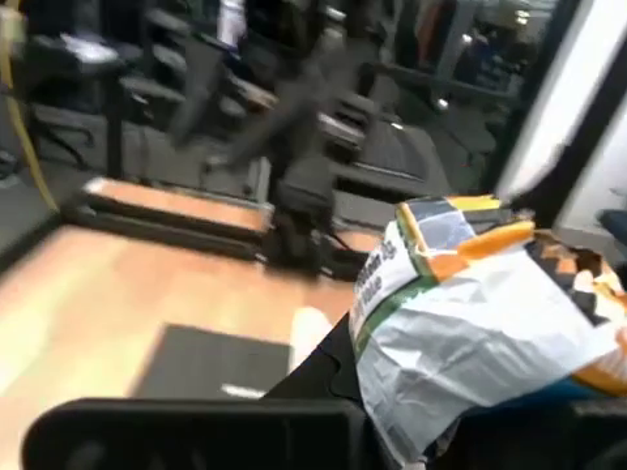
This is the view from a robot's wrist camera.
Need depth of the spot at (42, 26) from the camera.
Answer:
223.7 cm.
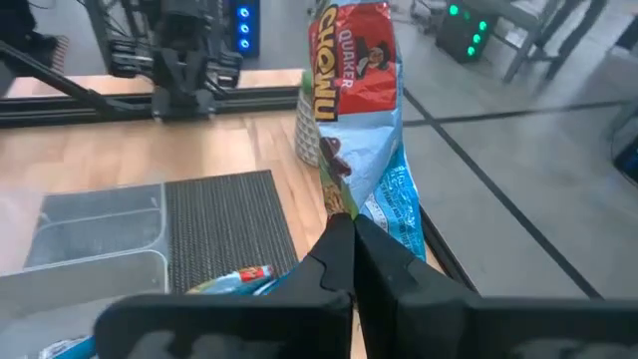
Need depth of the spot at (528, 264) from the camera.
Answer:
157.2 cm.
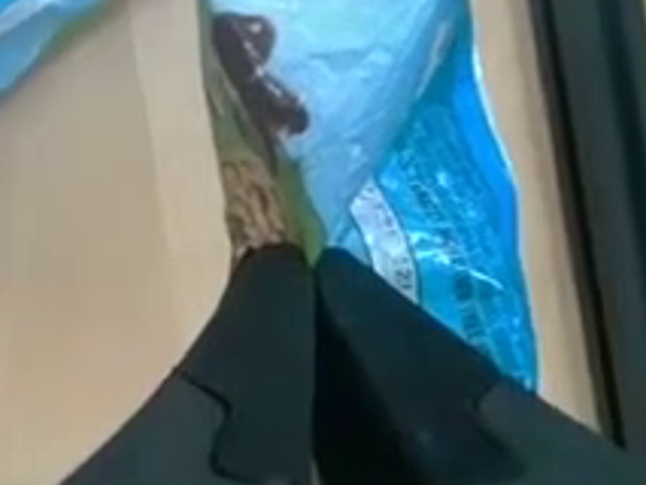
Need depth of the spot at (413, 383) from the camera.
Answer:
7.5 cm.
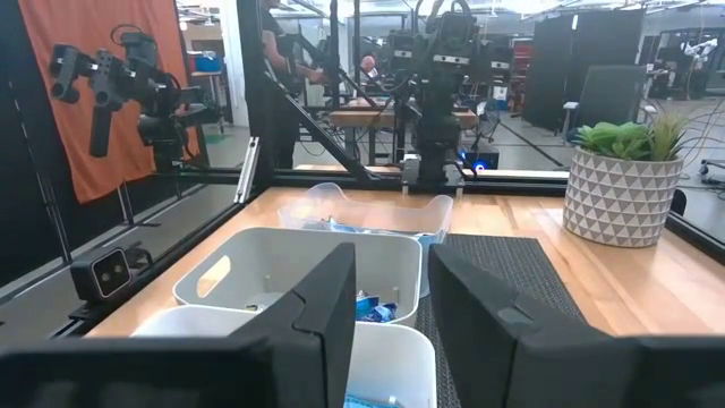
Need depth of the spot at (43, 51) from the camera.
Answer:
207.2 cm.
